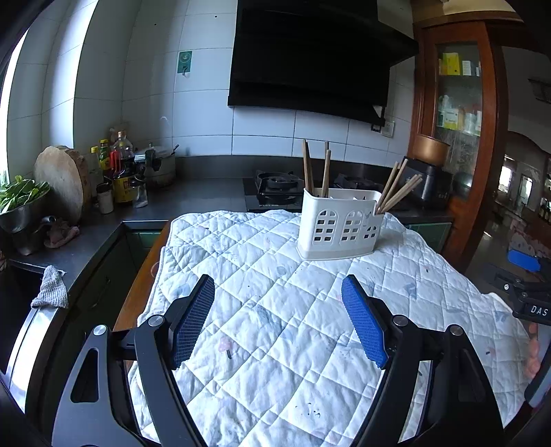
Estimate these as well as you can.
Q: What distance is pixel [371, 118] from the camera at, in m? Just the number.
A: 1.048
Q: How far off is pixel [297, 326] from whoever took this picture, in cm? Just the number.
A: 29.3
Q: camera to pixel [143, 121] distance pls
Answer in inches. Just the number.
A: 34.7
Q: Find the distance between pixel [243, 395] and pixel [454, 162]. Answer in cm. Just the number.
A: 146.9
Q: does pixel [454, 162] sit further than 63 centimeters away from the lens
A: Yes.
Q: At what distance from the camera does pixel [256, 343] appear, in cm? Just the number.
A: 26.0
